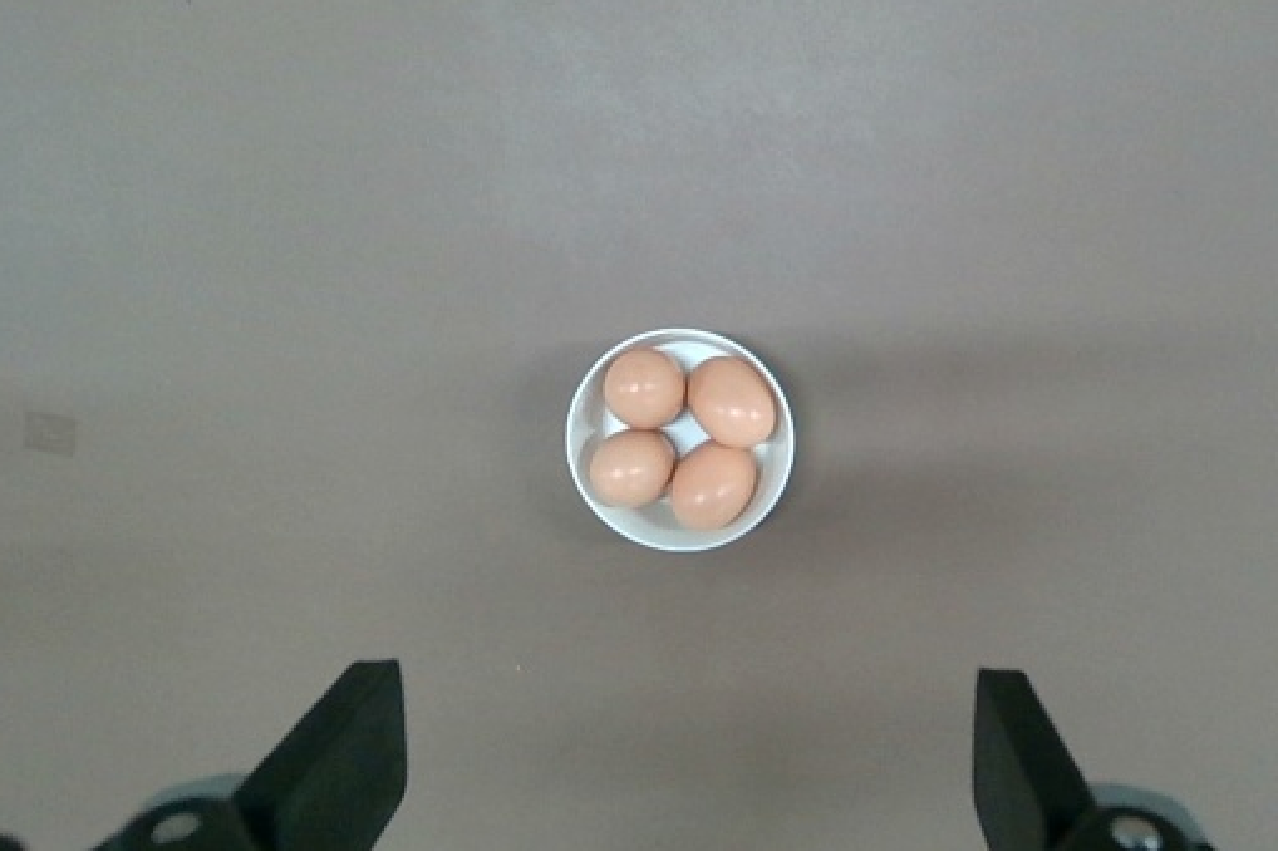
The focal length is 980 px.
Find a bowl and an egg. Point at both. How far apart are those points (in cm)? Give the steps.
Bowl: pixel (651, 525), depth ≈ 52.2 cm
Egg: pixel (731, 400), depth ≈ 50.3 cm
Gap across the image ≈ 8.1 cm
Depth gap = 52.2 - 50.3 = 1.9 cm
Distance = √(gap across the image² + depth gap²) = √(8.1² + 1.9²) = 8.3 cm
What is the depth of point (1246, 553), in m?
0.558
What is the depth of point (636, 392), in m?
0.496
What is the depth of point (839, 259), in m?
0.539
